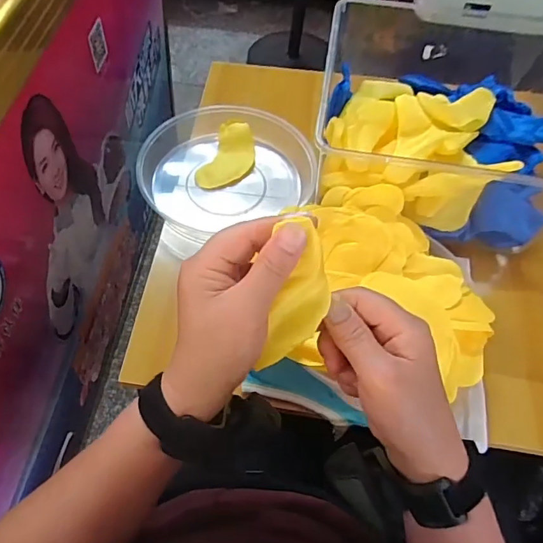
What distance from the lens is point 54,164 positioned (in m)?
0.59

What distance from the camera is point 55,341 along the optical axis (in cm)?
65.9

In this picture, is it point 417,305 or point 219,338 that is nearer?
point 219,338

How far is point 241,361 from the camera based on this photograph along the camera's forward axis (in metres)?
0.28

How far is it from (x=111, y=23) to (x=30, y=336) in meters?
0.50

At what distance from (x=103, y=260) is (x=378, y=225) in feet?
1.73

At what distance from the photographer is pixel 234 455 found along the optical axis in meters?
0.53

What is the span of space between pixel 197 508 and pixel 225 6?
1759mm

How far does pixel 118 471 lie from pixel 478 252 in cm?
53.3

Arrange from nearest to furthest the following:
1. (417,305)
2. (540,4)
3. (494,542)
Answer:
1. (494,542)
2. (417,305)
3. (540,4)

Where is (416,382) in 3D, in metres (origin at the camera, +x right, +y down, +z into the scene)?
(0.090, 0.072, 0.295)

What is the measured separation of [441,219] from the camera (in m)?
0.56

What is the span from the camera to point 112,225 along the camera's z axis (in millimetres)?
848

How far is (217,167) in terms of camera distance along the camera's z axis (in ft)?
2.13

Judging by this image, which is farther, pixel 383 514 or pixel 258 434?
pixel 258 434

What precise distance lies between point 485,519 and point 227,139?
54.2 centimetres

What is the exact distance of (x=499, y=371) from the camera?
542mm

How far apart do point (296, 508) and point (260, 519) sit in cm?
3.2

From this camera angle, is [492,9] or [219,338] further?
[492,9]

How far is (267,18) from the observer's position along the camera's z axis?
1718 millimetres

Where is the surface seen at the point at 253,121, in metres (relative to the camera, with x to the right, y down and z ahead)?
(-0.031, -0.213, 0.682)

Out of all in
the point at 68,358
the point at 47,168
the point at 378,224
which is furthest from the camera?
the point at 68,358

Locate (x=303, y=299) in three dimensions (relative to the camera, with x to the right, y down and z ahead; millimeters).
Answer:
(19, 20, 302)
